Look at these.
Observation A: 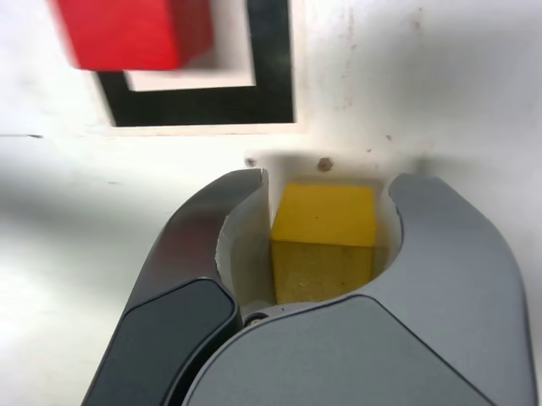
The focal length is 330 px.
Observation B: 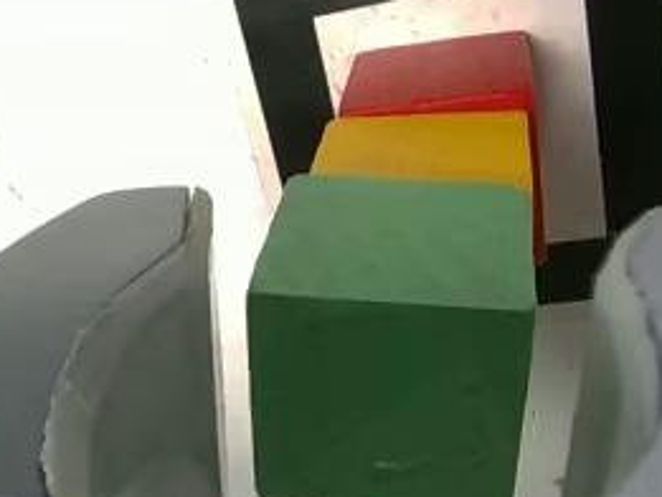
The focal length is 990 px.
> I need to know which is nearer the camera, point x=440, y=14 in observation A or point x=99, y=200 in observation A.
Point x=440, y=14 in observation A
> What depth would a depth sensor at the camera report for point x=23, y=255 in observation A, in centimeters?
About 25.9cm
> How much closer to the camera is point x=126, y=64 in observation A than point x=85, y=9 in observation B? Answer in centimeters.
13.8cm
